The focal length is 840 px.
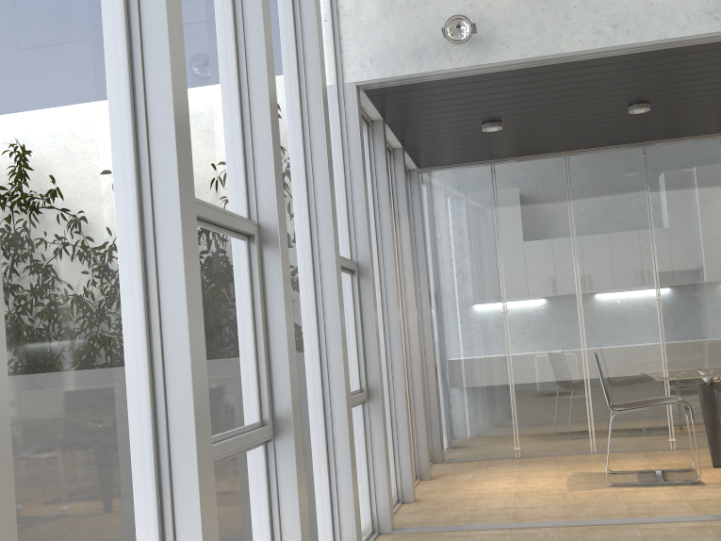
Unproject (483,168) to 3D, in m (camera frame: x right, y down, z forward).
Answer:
(1.12, -0.93, 7.64)

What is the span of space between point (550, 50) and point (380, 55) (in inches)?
39.5

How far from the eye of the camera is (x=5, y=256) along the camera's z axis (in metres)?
1.71

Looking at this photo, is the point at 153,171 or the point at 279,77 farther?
the point at 279,77

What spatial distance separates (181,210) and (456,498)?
4.05 metres

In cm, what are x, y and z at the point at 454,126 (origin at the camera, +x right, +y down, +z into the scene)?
(71, -108, 630)

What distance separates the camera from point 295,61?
164 inches

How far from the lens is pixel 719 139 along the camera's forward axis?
7286mm

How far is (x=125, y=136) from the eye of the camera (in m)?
2.29

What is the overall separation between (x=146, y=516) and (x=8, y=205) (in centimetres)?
90

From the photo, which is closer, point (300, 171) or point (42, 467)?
point (42, 467)

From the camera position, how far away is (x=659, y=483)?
5.63 m

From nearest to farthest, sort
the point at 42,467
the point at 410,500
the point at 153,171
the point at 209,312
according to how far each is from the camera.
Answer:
the point at 42,467 → the point at 153,171 → the point at 209,312 → the point at 410,500

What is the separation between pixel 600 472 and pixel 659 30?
3.30 m

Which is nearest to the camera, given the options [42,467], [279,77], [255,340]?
[42,467]

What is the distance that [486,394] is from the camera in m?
7.50

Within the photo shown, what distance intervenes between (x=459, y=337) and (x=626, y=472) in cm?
201

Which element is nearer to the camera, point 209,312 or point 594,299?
point 209,312

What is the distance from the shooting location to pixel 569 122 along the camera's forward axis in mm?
6452

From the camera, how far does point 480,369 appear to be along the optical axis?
7.52 m

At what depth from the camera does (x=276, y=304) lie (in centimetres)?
319

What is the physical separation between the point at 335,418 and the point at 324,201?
3.48 ft

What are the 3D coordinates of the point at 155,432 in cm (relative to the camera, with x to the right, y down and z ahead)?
(-56, 44, 227)
